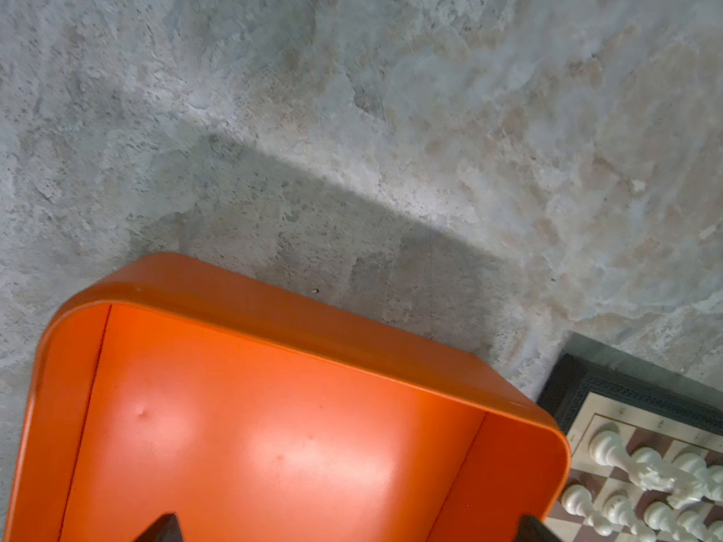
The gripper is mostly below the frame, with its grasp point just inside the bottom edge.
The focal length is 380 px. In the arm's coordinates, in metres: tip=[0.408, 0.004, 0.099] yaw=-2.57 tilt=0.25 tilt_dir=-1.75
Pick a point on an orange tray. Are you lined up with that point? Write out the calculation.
Orange tray: pixel (349, 461)
Going straight down, the gripper lands at: (310, 377)
Offset right in the image ≈ 0.018 m
Offset up in the image ≈ -0.046 m
Image right, in the arm's axes = (cos(yaw), sin(yaw)) = (cos(-2.57), sin(-2.57)) = (-0.841, -0.541)
Image up, in the arm's axes = (-sin(yaw), cos(yaw)) = (0.541, -0.841)
Move = offset right × image right + offset up × image up = 0.018 × (-0.841, -0.541) + (-0.046) × (0.541, -0.841) = (-0.040, 0.029) m
Target = tip + move = (0.408, 0.004) + (-0.040, 0.029) = (0.368, 0.033) m
Length of the move = √((-0.040)² + 0.029²) = 0.049 m
Lined up (within 0.02 m)? 0.049 ≥ 0.02, so no
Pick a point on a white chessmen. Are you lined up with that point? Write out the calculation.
White chessmen: pixel (660, 518)
Going straight down, the gripper lands at: (310, 377)
Offset right in the image ≈ 0.202 m
Offset up in the image ≈ -0.094 m
Image right, in the arm's axes = (cos(yaw), sin(yaw)) = (cos(-2.57), sin(-2.57)) = (-0.841, -0.541)
Image up, in the arm's axes = (-sin(yaw), cos(yaw)) = (0.541, -0.841)
Move = offset right × image right + offset up × image up = 0.202 × (-0.841, -0.541) + (-0.094) × (0.541, -0.841) = (-0.221, -0.030) m
Target = tip + move = (0.408, 0.004) + (-0.221, -0.030) = (0.187, -0.026) m
Length of the move = √((-0.221)² + (-0.030)²) = 0.223 m
Lined up (within 0.02 m)? 0.223 ≥ 0.02, so no
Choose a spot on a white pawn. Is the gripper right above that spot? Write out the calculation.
White pawn: pixel (619, 512)
Going straight down, the gripper lands at: (310, 377)
Offset right in the image ≈ 0.171 m
Offset up in the image ≈ -0.085 m
Image right, in the arm's axes = (cos(yaw), sin(yaw)) = (cos(-2.57), sin(-2.57)) = (-0.841, -0.541)
Image up, in the arm's axes = (-sin(yaw), cos(yaw)) = (0.541, -0.841)
Move = offset right × image right + offset up × image up = 0.171 × (-0.841, -0.541) + (-0.085) × (0.541, -0.841) = (-0.190, -0.021) m
Target = tip + move = (0.408, 0.004) + (-0.190, -0.021) = (0.218, -0.017) m
Length of the move = √((-0.190)² + (-0.021)²) = 0.191 m
Lined up (within 0.02 m)? 0.191 ≥ 0.02, so no
